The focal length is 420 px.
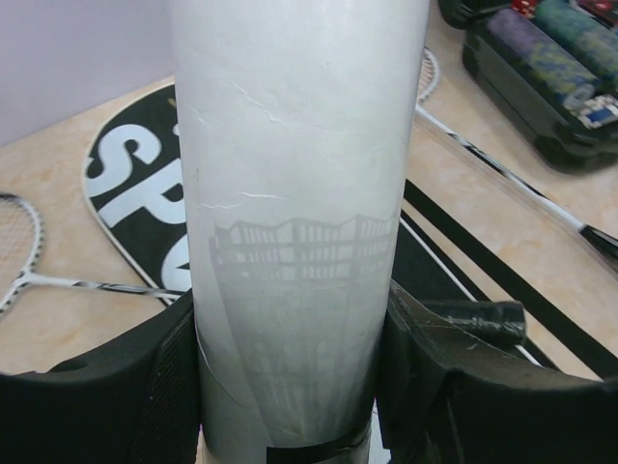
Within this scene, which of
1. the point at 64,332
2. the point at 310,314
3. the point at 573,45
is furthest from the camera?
the point at 573,45

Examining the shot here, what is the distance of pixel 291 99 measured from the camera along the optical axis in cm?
7.6

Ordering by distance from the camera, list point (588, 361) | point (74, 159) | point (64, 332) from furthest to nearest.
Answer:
1. point (74, 159)
2. point (64, 332)
3. point (588, 361)

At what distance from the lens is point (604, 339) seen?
0.309 metres

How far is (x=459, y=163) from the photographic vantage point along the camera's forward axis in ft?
1.377

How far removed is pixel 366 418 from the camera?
0.114 metres

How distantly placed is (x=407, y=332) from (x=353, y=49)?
5.9cm

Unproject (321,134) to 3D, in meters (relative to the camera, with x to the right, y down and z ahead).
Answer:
(0.002, -0.018, 0.079)

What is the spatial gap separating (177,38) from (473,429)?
88mm

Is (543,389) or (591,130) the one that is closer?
(543,389)

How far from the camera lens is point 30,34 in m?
0.446

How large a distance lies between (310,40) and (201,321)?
68 mm

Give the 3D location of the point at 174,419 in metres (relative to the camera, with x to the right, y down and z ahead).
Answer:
(-0.030, 0.041, 0.091)

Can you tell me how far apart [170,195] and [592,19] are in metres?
0.459

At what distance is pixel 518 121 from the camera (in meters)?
0.431

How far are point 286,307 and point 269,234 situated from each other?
1.7 centimetres

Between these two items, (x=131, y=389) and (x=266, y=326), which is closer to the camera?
(x=131, y=389)

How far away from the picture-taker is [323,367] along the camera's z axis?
0.097 m

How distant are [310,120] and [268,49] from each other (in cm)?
1.4

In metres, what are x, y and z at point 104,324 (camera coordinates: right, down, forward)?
(-0.176, 0.079, 0.353)

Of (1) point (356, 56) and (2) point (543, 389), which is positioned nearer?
(2) point (543, 389)

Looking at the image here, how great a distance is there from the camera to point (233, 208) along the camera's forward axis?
0.085 meters

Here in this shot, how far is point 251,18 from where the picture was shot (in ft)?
0.236
